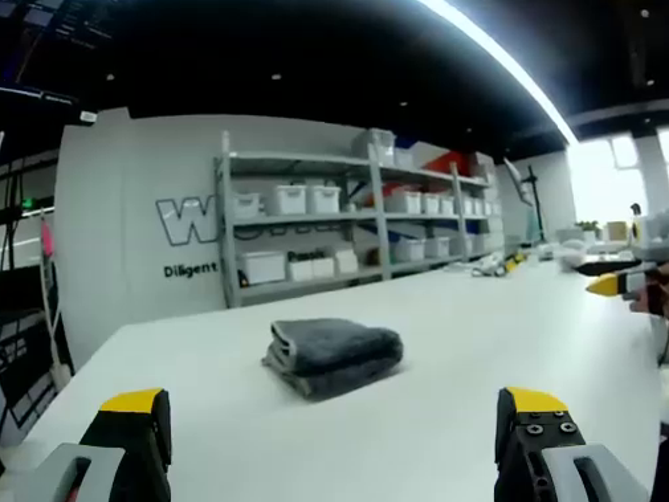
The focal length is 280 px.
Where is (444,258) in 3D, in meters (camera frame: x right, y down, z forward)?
(1.609, 0.101, 3.899)

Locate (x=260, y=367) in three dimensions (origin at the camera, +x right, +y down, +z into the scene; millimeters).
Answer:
(-127, 199, 441)

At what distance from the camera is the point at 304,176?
11.018 ft

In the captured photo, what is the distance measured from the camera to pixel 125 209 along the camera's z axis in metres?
2.454

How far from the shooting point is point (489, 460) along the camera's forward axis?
157 millimetres

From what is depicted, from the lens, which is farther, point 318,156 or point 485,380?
point 318,156

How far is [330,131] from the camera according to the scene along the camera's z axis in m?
3.798

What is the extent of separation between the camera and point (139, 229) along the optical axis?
253.2cm

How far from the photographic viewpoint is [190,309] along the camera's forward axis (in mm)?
2737

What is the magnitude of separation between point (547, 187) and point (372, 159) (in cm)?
446.0

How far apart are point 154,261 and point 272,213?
1411mm

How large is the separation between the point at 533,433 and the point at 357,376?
1.003 ft

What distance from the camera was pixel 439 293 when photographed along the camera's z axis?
94.1 centimetres

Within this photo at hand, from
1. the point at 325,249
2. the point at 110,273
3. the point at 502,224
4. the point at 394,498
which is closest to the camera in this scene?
the point at 394,498

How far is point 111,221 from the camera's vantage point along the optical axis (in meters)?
2.363

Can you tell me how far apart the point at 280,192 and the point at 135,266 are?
5.798ft

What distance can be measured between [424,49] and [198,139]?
9.578 ft

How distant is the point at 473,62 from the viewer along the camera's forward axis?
2753mm

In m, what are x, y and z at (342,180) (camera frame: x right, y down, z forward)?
(0.106, -0.926, 3.631)

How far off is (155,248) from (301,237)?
173.2 centimetres

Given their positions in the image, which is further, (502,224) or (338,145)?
(502,224)

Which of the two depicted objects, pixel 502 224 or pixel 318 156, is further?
pixel 502 224

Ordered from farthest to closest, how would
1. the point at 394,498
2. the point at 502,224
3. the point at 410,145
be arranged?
the point at 502,224
the point at 410,145
the point at 394,498
